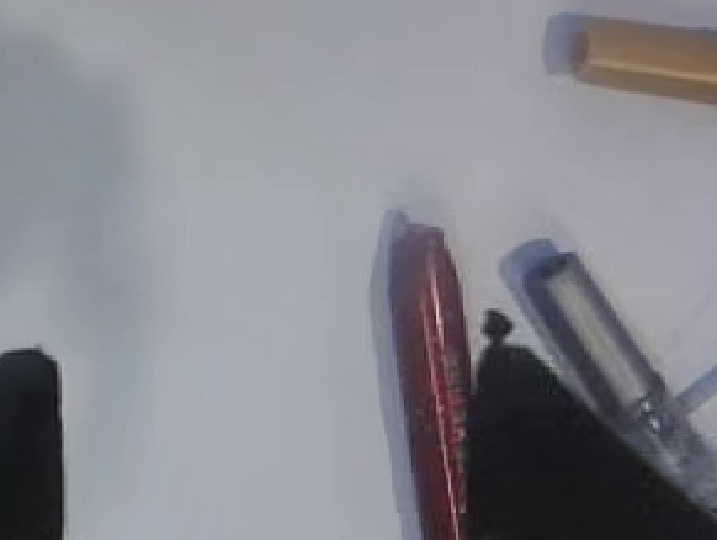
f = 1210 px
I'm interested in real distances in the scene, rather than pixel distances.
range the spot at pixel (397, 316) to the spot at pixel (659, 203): 0.06 m.
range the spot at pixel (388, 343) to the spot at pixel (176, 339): 0.04 m.
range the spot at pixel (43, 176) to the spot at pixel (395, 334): 0.08 m.
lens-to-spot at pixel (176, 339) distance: 0.24 m.
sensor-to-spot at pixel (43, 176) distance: 0.23 m.
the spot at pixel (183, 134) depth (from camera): 0.23 m.
